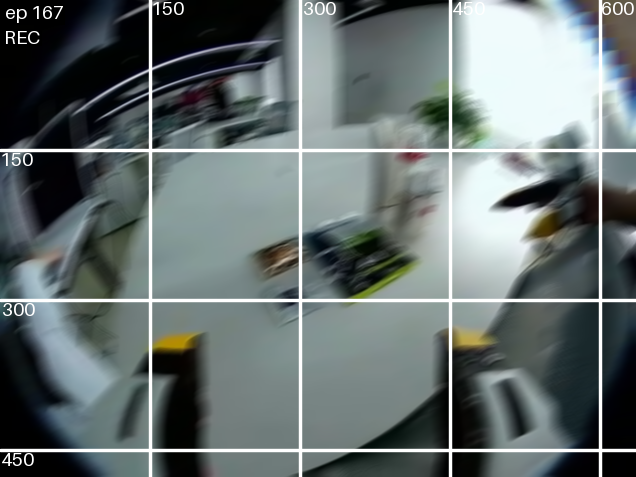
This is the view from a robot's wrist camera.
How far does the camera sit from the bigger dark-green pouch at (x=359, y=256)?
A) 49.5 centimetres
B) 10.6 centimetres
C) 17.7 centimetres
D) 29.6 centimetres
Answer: D) 29.6 centimetres
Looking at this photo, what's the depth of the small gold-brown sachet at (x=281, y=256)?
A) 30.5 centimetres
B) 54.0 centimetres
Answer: A) 30.5 centimetres
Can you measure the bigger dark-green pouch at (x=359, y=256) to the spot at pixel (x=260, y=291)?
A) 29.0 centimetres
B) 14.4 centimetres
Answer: B) 14.4 centimetres
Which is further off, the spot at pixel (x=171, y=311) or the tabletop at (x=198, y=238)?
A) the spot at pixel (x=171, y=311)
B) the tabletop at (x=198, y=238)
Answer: B) the tabletop at (x=198, y=238)
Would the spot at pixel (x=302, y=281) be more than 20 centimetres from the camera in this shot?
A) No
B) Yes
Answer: B) Yes
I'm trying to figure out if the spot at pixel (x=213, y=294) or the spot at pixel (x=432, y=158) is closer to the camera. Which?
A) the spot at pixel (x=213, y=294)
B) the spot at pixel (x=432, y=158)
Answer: A) the spot at pixel (x=213, y=294)
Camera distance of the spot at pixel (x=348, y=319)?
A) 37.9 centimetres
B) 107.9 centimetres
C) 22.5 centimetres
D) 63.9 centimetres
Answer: C) 22.5 centimetres
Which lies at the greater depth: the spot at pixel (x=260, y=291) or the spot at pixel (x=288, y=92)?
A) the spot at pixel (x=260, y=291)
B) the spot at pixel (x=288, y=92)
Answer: B) the spot at pixel (x=288, y=92)
